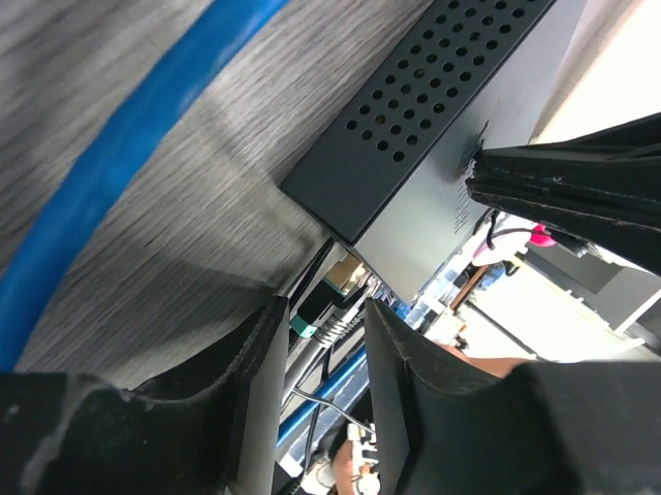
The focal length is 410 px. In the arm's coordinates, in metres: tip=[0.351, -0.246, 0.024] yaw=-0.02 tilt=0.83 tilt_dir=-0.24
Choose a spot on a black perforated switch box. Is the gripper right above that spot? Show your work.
Black perforated switch box: at (465, 85)
Going straight down, the gripper lands at: (304, 284)
Offset right in the picture ≈ 0.039 m
Offset up in the picture ≈ 0.076 m
Picture right, in the arm's axes = (cos(yaw), sin(yaw)) = (cos(-0.02), sin(-0.02)) = (1.000, -0.020)
Picture up, in the arm's axes = (-sin(yaw), cos(yaw)) = (0.020, 1.000)
Move = offset right × picture right + offset up × picture up = 0.039 × (1.000, -0.020) + 0.076 × (0.020, 1.000) = (0.041, 0.075) m
Target = tip + move = (0.351, -0.246) + (0.041, 0.075) = (0.392, -0.171) m
Distance to move = √(0.041² + 0.075²) = 0.085 m
Lined up (within 0.02 m)? 0.085 ≥ 0.02, so no
